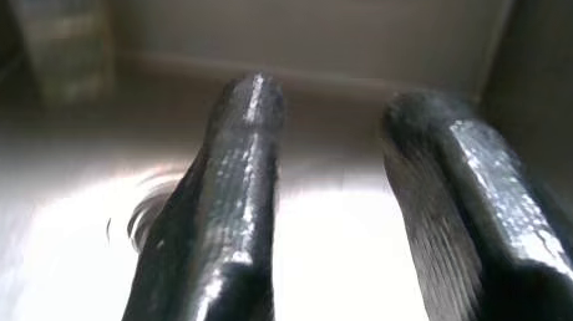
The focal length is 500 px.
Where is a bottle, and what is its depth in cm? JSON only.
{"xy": [57, 36], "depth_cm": 48.2}
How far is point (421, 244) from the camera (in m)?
0.07
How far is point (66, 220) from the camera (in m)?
0.40
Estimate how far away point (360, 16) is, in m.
0.47
